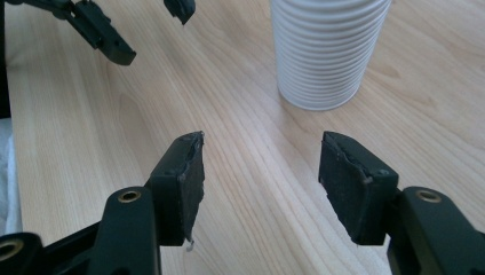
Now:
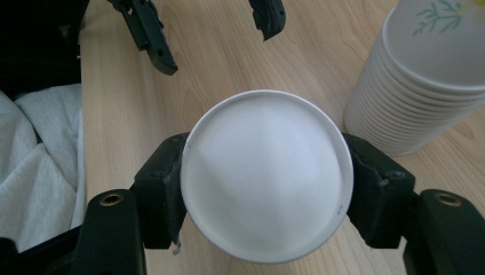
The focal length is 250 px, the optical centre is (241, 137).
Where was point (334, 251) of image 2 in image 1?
[289, 215]
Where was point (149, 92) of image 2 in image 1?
[83, 104]
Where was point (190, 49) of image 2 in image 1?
hidden
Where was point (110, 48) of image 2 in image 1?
[39, 72]
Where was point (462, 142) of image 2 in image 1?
[390, 82]
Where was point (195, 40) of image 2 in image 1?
hidden
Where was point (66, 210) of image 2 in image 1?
out of view
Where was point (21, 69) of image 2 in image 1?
out of view
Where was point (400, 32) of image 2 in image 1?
out of view
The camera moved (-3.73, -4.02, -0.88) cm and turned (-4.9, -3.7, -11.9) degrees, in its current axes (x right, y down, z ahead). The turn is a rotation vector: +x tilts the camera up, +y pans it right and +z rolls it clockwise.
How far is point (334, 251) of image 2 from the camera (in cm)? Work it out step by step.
In image 1: (289, 215)
Lens distortion: small
Corrected for the turn = (289, 215) rotated by (4.9, 3.7, 11.9) degrees = (290, 203)
Shift in y = 203 - 251 = -48 px
Pixels from centre = 203 - 137 = 66 px
Depth = (focal length · move down - pixels from centre · move ahead) / shift = (250 · (-4.02) - 66 · (-0.88)) / (-48) = (-1005 - (-58.08)) / (-48) = -946.92 / (-48) = 19.7 cm
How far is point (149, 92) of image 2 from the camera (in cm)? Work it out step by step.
In image 1: (83, 104)
Lens distortion: small
Corrected for the turn = (83, 104) rotated by (4.9, 3.7, 11.9) degrees = (114, 54)
Shift in y = 54 - 92 = -38 px
Pixels from centre = 54 - 137 = -83 px
Depth = (focal length · move down - pixels from centre · move ahead) / shift = (250 · (-4.02) - (-83) · (-0.88)) / (-38) = (-1005 - 73.04) / (-38) = -1078.04 / (-38) = 28.4 cm
